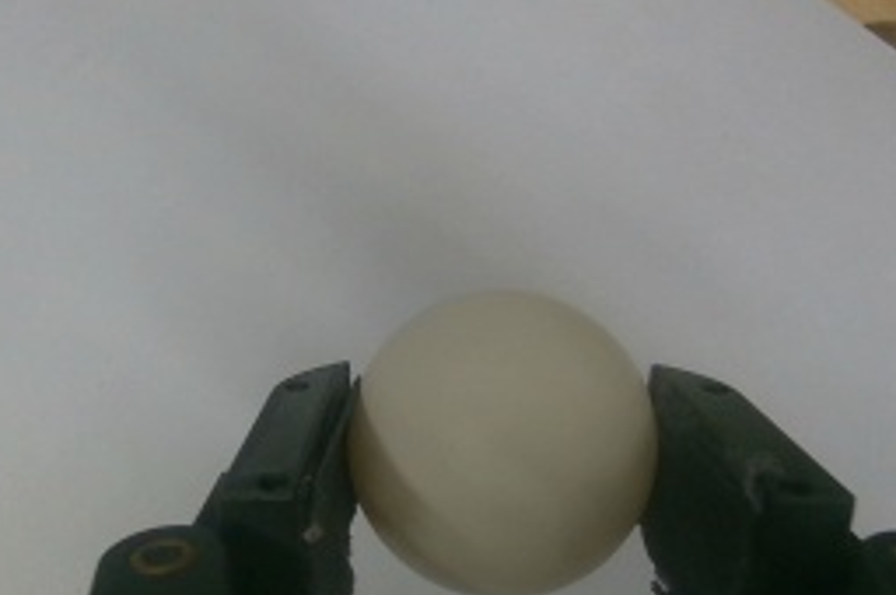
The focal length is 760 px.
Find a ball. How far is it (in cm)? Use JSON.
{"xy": [502, 421], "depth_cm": 8.8}
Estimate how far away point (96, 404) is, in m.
0.196
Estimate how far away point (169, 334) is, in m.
0.202
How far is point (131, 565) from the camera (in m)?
0.071
